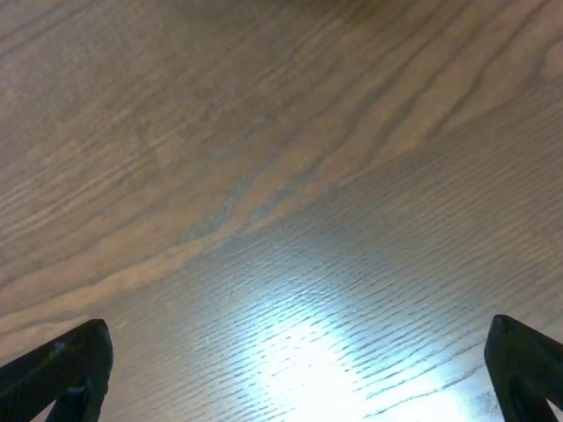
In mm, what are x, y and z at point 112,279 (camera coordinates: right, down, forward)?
(-128, 52, 292)

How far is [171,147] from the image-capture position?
270 mm

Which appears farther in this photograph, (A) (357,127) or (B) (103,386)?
(A) (357,127)

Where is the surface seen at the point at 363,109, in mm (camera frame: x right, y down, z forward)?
(54, -67, 249)

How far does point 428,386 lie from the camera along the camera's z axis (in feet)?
0.890

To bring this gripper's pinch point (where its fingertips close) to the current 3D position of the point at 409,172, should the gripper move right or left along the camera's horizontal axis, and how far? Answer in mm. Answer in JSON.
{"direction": "right", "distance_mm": 83}

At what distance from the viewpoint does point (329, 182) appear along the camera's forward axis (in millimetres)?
259

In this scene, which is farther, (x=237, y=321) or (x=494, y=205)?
(x=237, y=321)

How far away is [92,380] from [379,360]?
228 millimetres

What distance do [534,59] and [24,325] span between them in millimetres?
415

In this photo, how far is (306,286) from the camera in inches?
10.72

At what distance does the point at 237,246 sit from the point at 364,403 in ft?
0.493

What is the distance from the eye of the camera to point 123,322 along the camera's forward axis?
296 mm

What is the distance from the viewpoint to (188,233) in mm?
278

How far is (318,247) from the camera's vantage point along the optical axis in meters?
0.267

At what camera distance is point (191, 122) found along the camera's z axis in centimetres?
26.6

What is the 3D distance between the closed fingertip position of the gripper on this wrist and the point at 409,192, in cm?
18.5

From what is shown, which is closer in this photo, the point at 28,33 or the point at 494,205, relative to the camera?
the point at 494,205

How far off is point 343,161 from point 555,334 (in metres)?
0.190

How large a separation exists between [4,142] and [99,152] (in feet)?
0.244

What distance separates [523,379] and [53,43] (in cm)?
32.3

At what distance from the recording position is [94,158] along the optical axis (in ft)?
0.915

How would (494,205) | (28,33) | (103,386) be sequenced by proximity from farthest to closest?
(28,33)
(494,205)
(103,386)

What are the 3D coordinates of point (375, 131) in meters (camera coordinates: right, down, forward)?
(0.063, -0.053, 0.250)

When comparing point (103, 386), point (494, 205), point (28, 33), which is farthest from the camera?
point (28, 33)

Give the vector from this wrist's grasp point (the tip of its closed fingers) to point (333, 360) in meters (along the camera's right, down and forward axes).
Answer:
(0.035, 0.075, 0.183)

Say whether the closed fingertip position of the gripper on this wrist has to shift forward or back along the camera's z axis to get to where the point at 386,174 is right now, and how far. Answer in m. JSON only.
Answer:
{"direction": "forward", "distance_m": 0.159}
